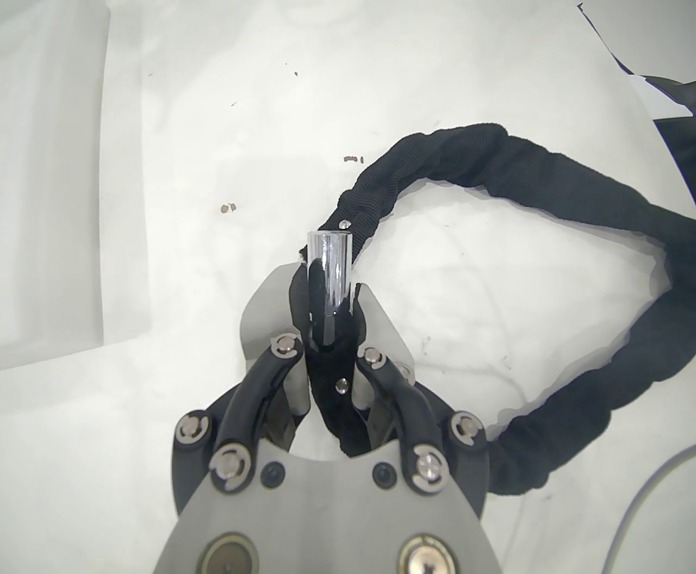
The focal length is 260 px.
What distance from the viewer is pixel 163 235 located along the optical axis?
0.516 feet

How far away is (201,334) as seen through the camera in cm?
14.5

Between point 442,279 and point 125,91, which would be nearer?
point 442,279

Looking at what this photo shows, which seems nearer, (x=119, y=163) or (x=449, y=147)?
(x=449, y=147)

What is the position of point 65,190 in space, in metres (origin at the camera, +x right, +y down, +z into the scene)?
(-0.159, -0.060, 0.143)

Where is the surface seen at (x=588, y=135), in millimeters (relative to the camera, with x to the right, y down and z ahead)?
(161, -98, 149)

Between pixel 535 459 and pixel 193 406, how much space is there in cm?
16.4

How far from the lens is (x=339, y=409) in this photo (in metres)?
0.111

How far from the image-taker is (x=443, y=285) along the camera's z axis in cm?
14.0

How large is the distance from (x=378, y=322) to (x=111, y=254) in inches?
6.68

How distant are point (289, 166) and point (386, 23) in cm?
13.3

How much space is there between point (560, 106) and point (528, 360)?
0.163m

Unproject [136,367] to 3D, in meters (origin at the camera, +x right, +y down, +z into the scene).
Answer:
(-0.112, 0.043, 0.144)

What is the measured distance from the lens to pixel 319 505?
0.177ft

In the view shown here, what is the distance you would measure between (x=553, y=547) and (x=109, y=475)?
23.7 centimetres

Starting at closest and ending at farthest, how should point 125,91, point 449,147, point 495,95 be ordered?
point 449,147
point 495,95
point 125,91

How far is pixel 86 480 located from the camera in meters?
0.133

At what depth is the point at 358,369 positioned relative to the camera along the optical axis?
90 millimetres

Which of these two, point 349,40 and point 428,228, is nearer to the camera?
point 428,228

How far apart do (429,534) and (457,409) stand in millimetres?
91

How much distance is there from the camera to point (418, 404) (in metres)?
0.076

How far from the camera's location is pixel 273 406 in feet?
0.256

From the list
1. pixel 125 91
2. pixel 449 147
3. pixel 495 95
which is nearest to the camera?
pixel 449 147
